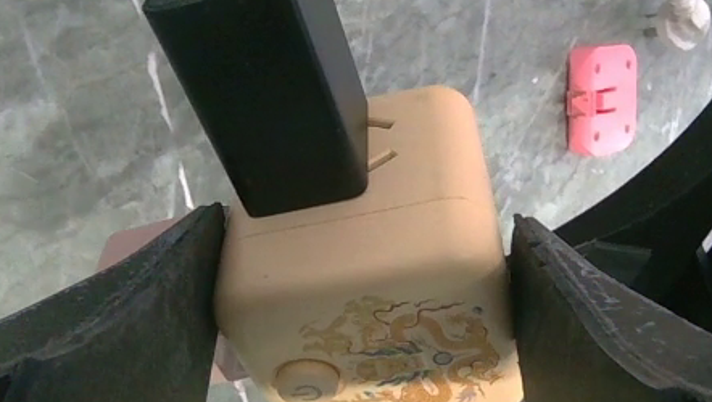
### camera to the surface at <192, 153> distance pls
Maybe 253 mm.

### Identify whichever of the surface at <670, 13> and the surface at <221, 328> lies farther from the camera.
I think the surface at <670, 13>.

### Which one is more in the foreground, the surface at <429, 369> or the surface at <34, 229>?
Closer: the surface at <429, 369>

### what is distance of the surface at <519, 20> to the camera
Approximately 360 mm.

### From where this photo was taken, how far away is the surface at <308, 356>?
Estimated at 140 mm.

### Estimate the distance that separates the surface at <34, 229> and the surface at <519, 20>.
Estimated: 254 mm.

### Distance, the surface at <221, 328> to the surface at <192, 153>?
Estimated: 127 mm.

